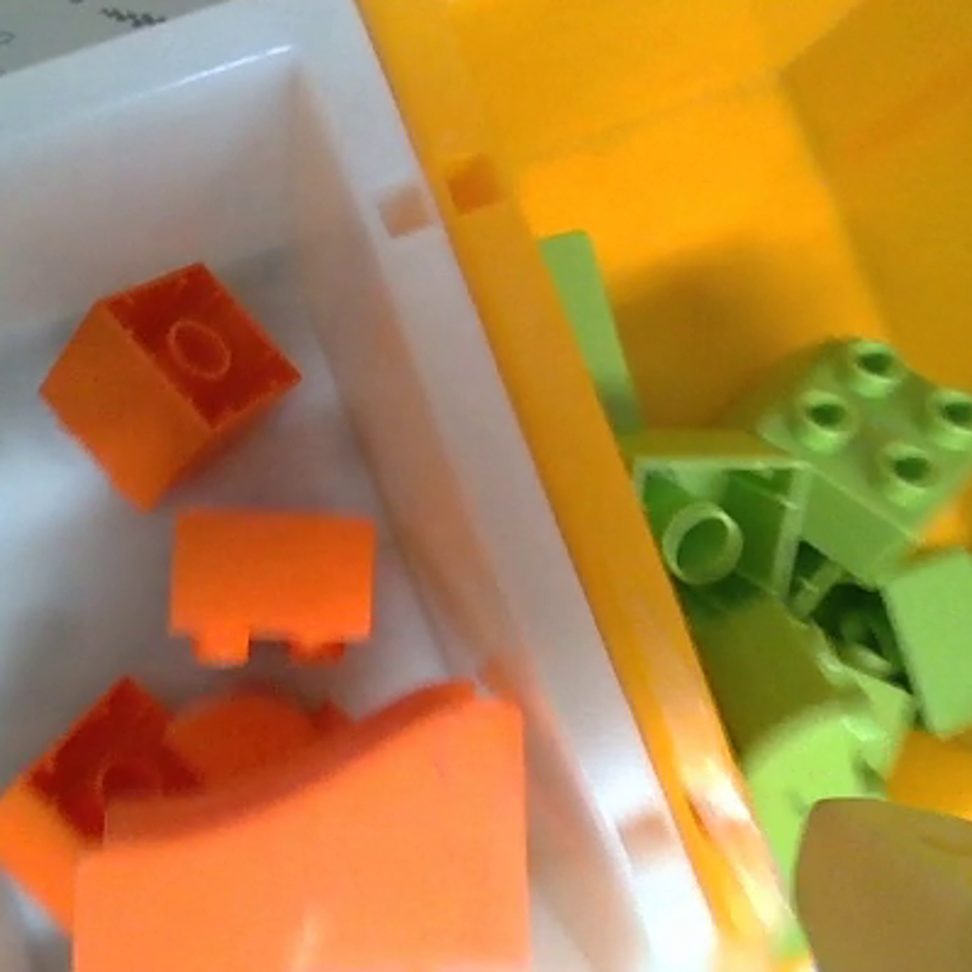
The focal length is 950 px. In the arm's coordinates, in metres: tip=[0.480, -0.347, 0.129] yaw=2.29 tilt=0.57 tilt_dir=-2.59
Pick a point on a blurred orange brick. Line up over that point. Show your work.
Blurred orange brick: at (317, 878)
Where the gripper would land: (336, 776)
Error right in the image ≈ -0.003 m
Error up in the image ≈ -0.014 m
Image right, in the arm's axes = (cos(yaw), sin(yaw)) = (cos(2.29), sin(2.29)) = (-0.659, 0.752)
Image up, in the arm's axes = (-sin(yaw), cos(yaw)) = (-0.752, -0.659)
Move = error right × image right + error up × image up = -0.003 × (-0.659, 0.752) + (-0.014) × (-0.752, -0.659) = (0.013, 0.007) m
Target = tip + move = (0.480, -0.347) + (0.013, 0.007) = (0.493, -0.340) m
Length of the move = √(0.013² + 0.007²) = 0.015 m
Lined up to begin with (within 0.02 m)? 0.015 < 0.02, so yes
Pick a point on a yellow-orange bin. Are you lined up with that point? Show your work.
Yellow-orange bin: at (926, 135)
Where the gripper would land: (336, 776)
Error right in the image ≈ 0.117 m
Error up in the image ≈ 0.111 m
Image right, in the arm's axes = (cos(yaw), sin(yaw)) = (cos(2.29), sin(2.29)) = (-0.659, 0.752)
Image up, in the arm's axes = (-sin(yaw), cos(yaw)) = (-0.752, -0.659)
Move = error right × image right + error up × image up = 0.117 × (-0.659, 0.752) + 0.111 × (-0.752, -0.659) = (-0.161, 0.015) m
Target = tip + move = (0.480, -0.347) + (-0.161, 0.015) = (0.319, -0.332) m
Length of the move = √((-0.161)² + 0.015²) = 0.162 m
Lined up (within 0.02 m)? 0.162 ≥ 0.02, so no
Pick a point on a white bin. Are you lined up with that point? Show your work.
White bin: at (49, 183)
Where the gripper would land: (336, 776)
Error right in the image ≈ -0.041 m
Error up in the image ≈ 0.085 m
Image right, in the arm's axes = (cos(yaw), sin(yaw)) = (cos(2.29), sin(2.29)) = (-0.659, 0.752)
Image up, in the arm's axes = (-sin(yaw), cos(yaw)) = (-0.752, -0.659)
Move = error right × image right + error up × image up = -0.041 × (-0.659, 0.752) + 0.085 × (-0.752, -0.659) = (-0.037, -0.087) m
Target = tip + move = (0.480, -0.347) + (-0.037, -0.087) = (0.443, -0.434) m
Length of the move = √((-0.037)² + (-0.087)²) = 0.095 m
Lined up (within 0.02 m)? 0.095 ≥ 0.02, so no
